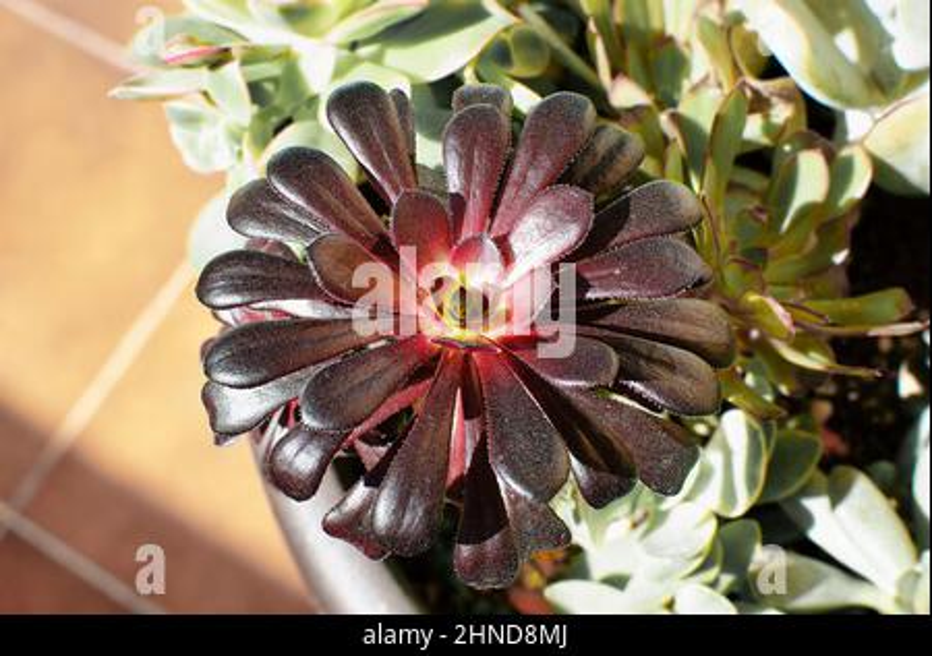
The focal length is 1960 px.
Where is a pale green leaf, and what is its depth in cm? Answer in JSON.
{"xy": [808, 584], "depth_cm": 68.8}
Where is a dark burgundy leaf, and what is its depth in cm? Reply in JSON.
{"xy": [419, 470], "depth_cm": 53.1}
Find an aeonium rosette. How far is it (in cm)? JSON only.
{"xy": [464, 323], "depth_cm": 55.0}
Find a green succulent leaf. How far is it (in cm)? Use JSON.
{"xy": [723, 145], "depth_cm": 63.1}
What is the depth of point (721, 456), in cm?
64.8
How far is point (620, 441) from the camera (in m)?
0.545
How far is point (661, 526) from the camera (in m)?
0.657
